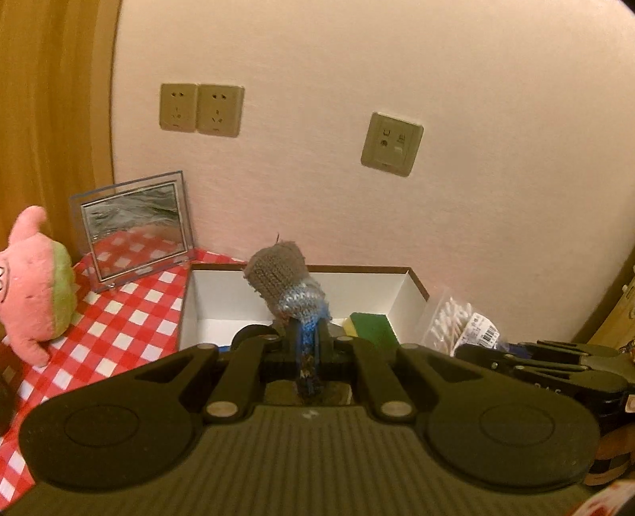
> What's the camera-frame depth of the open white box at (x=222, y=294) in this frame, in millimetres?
Estimated at 422 mm.
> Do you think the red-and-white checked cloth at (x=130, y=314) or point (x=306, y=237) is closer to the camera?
The red-and-white checked cloth at (x=130, y=314), by the look of it.
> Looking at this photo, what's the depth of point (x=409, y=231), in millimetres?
Point (x=409, y=231) sits about 515 mm away.
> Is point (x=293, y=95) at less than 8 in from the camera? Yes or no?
No.
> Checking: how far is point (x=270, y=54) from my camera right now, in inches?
That's 15.0 in.
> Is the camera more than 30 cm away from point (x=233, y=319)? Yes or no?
Yes.
